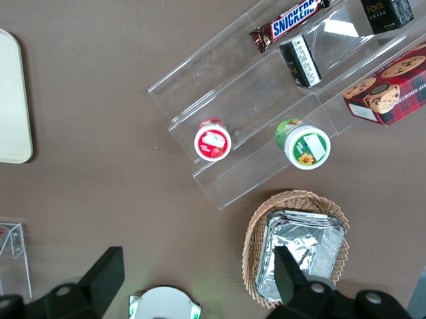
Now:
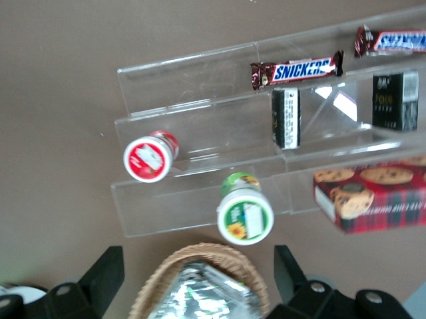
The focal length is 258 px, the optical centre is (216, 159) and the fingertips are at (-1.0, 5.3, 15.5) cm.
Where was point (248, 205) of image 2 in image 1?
[306, 137]
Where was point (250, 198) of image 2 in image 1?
[305, 131]
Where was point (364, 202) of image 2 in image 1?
[393, 94]
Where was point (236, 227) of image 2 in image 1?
[305, 157]
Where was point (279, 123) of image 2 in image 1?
[298, 69]
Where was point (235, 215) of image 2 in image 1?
[300, 148]
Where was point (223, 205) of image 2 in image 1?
[288, 145]
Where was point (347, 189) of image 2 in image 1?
[375, 91]
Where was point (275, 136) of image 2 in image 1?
[298, 81]
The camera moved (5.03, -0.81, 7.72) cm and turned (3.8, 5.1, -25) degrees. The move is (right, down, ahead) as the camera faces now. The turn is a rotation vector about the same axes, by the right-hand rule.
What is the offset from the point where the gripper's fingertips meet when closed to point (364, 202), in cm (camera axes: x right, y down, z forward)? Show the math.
In image 1: (393, 94)
Lens distortion: small
Corrected for the turn = (393, 94) rotated by (-3.8, -5.1, 25) degrees = (367, 185)
Disparity in y = 185 - 202 = -17 px
Pixels from centre = 185 - 159 = 26 px
Depth = (focal length * move down - pixels from centre * move ahead) / disparity = (258 * (-0.81) - 26 * 7.72) / (-17) = (-208.98 - 200.72) / (-17) = -409.7 / (-17) = 24.1 cm
Right of the camera ≈ 14.0 cm
Down from the camera ≈ 4.0 cm
Offset = (right, down, depth) - fingertips = (14.0, 4.0, 24.1) - (-1.0, 5.3, 15.5) = (15.0, -1.3, 8.6) cm
Between the fingers? no
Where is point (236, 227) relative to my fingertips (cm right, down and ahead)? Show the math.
In image 1: (305, 157)
Lens distortion: small
Corrected for the turn = (305, 157) rotated by (-3.8, -5.1, 25) degrees = (270, 206)
Disparity in x = 270 - 236 = 34 px
Pixels from centre = 270 - 216 = 54 px
Depth = (focal length * move right - pixels from centre * move ahead) / disparity = (258 * 5.03 - 54 * 7.72) / 34 = (1297.74 - 416.88) / 34 = 880.86 / 34 = 25.9 cm
Right of the camera = (x - centre x) * depth / focal length = (236 - 216) * 25.9 / 258 = 2.0 cm
Down from the camera = (y - centre y) * depth / focal length = (227 - 159) * 25.9 / 258 = 6.8 cm
Offset = (right, down, depth) - fingertips = (2.0, 6.8, 25.9) - (-1.0, 5.3, 15.5) = (3.0, 1.5, 10.4) cm
Between the fingers? no
